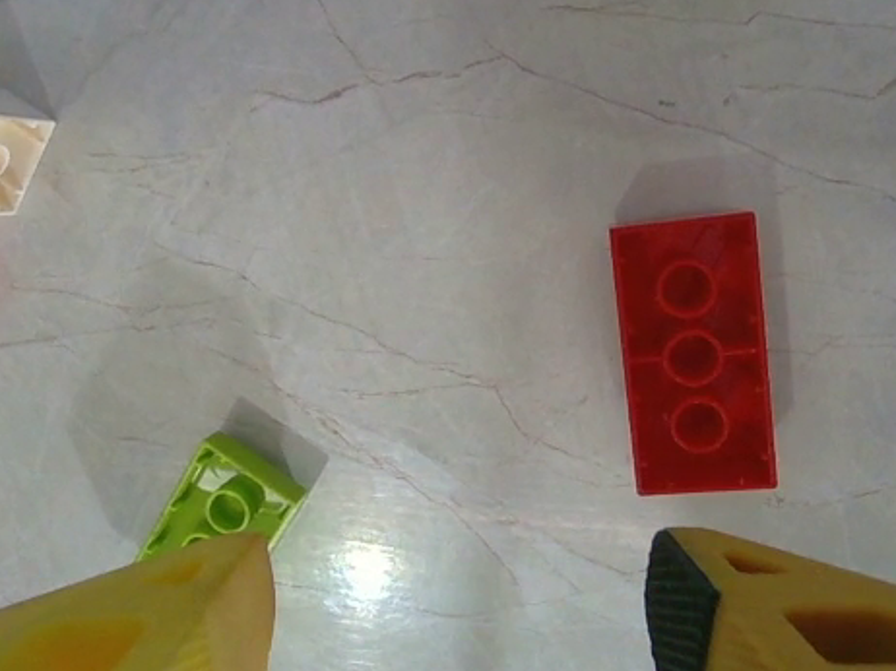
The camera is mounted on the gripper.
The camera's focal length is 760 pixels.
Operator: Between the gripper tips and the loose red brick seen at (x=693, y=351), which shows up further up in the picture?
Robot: the loose red brick seen at (x=693, y=351)
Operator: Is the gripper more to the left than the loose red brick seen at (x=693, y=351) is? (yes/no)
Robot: yes
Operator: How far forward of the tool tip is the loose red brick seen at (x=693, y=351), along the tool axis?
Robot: 3.3 inches
